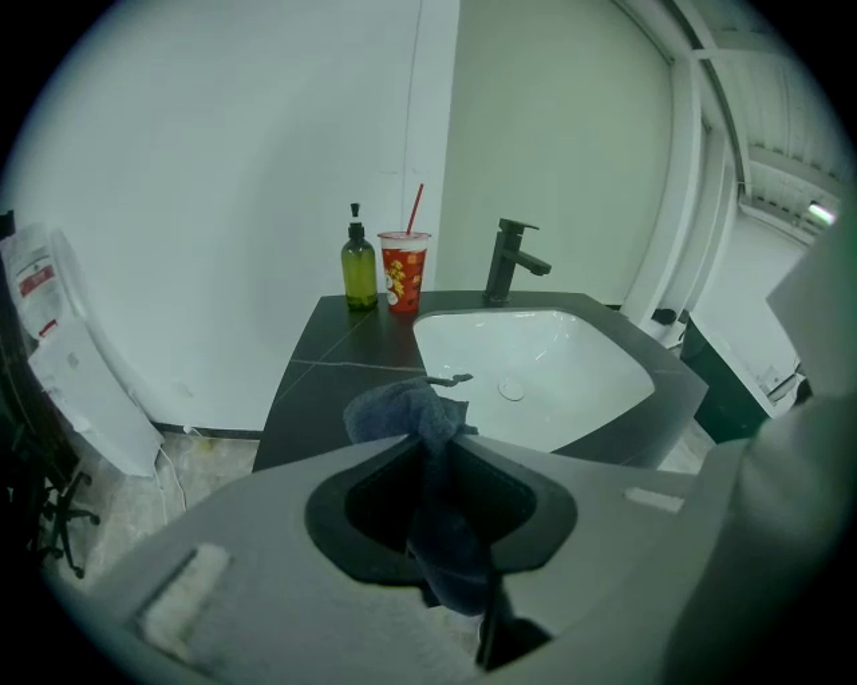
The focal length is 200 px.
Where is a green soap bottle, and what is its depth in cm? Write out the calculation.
Location: (358, 266)
Opposite edges: (340, 259), (374, 255)
Apparent size = √((374 - 340)² + (259 - 255)²) = 34 px
True size ≈ 5.7 cm
Depth = focal length · true size / apparent size = 200 · 5.7 / 34 = 33.5 cm
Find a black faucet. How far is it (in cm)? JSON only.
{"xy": [509, 261], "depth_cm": 39.1}
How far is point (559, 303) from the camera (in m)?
0.478
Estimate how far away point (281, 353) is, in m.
0.536
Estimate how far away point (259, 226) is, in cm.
33.9
